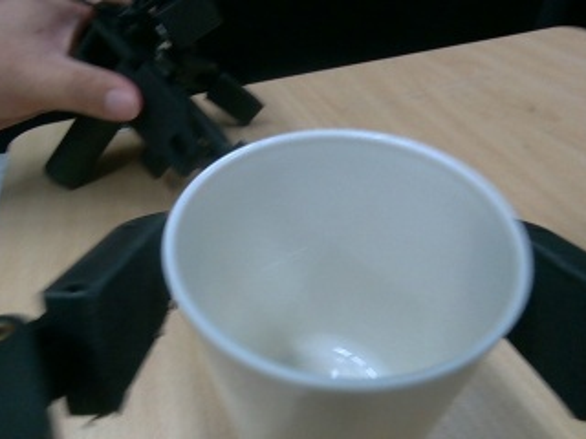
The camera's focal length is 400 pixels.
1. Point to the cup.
(347, 282)
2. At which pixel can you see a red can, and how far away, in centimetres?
Red can not visible.
